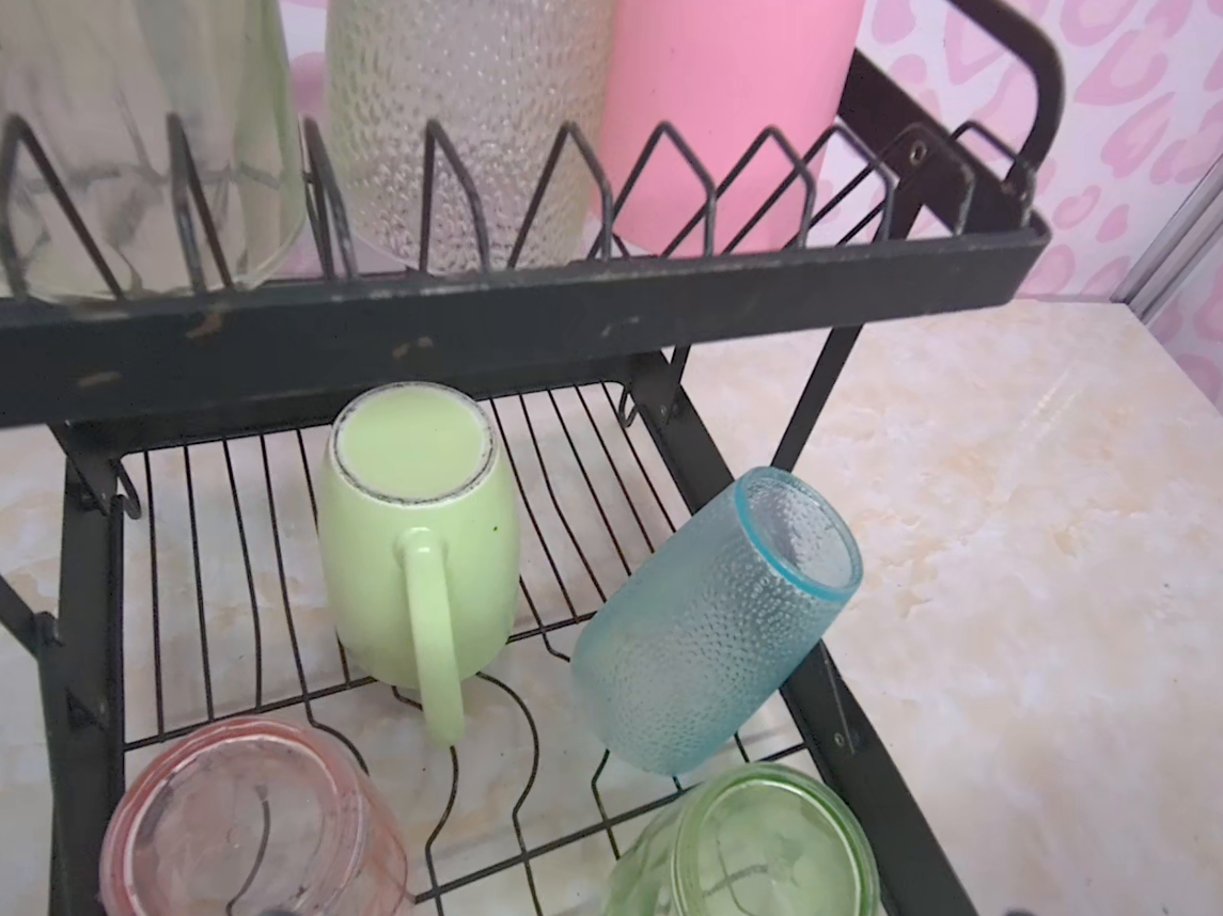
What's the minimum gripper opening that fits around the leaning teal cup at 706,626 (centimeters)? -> ~6.8 cm
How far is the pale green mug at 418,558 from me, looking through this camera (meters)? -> ~0.245 m
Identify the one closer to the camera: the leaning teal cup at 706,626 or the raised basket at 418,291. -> The raised basket
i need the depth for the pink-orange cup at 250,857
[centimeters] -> ~19.3 cm
